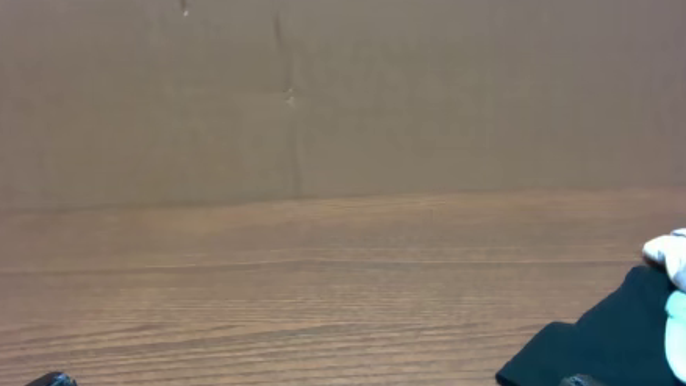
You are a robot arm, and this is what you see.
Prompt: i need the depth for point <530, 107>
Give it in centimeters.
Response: around 58 cm

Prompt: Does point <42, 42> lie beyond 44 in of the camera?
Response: no

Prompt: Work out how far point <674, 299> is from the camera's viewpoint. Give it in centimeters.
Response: around 37 cm

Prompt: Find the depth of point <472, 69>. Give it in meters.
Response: around 0.56 m

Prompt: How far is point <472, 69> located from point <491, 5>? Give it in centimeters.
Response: around 7 cm

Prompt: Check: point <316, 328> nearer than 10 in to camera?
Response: no

